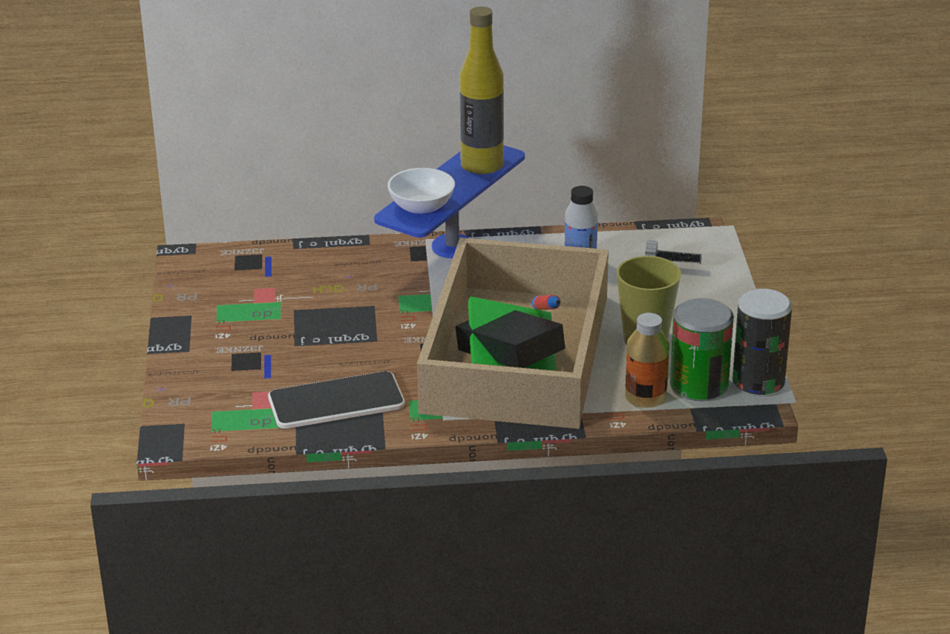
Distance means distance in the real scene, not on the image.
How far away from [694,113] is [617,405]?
70.4 cm

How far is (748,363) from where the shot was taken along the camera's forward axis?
8.063 feet

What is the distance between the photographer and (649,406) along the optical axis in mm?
2463

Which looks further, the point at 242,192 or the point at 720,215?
the point at 720,215

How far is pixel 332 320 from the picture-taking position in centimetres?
263.6

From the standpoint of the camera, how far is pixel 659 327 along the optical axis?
241.9 cm

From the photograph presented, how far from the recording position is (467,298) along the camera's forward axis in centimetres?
267.2

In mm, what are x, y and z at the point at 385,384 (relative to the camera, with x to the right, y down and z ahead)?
(-112, 85, 2497)

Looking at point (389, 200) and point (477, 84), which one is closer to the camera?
point (477, 84)

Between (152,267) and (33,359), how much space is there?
1.206ft

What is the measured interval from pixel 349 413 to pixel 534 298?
0.29 m

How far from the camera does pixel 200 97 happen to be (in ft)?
9.62

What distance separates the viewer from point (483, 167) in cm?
274.6

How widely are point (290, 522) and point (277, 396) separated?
0.44 metres

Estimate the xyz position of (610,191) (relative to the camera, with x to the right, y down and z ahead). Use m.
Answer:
(0.209, -0.194, 3.076)

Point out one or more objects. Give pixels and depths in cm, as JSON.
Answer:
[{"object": "phone", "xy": [335, 399], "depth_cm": 247.1}]

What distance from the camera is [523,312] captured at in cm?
255.1

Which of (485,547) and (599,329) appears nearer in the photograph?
(485,547)
